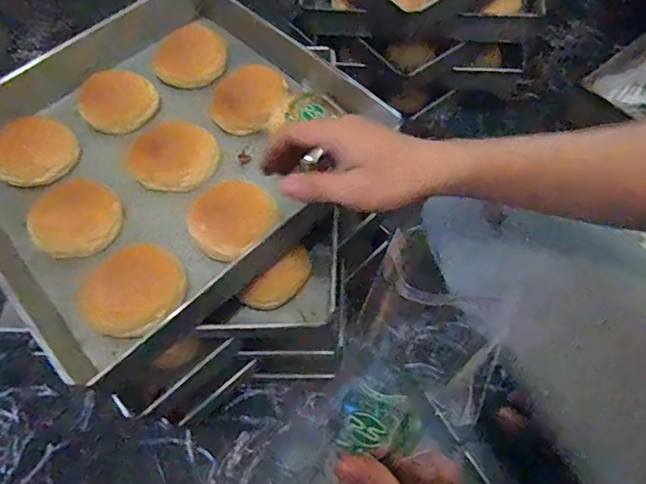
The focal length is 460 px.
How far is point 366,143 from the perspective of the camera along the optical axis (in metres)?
0.36

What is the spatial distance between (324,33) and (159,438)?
776 millimetres

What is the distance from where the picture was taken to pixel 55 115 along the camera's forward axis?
0.60 metres

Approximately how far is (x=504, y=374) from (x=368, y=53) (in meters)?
0.67

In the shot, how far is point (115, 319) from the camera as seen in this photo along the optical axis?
1.516 ft

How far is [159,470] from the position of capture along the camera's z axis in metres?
0.73

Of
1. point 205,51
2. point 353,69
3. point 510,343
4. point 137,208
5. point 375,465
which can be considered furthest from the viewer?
point 353,69

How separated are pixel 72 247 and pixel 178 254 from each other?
0.361ft

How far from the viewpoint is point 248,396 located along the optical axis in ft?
2.47

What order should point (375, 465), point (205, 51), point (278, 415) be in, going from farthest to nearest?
point (278, 415), point (205, 51), point (375, 465)

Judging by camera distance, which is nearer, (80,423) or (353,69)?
(80,423)

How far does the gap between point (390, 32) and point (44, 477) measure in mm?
947

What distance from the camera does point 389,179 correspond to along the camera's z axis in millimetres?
350

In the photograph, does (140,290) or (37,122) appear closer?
(140,290)

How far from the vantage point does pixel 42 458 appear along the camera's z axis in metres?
0.75

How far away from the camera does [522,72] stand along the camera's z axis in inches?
34.40

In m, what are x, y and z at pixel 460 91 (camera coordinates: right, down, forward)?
(0.275, -0.301, 0.912)

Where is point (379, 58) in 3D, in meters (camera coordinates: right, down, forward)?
(0.111, -0.360, 0.896)

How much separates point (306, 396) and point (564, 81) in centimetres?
76.8

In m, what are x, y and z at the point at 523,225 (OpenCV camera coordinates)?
(0.188, -0.016, 0.430)

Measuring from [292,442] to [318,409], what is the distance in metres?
0.06

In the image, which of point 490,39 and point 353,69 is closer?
point 490,39

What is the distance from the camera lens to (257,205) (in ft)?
1.70
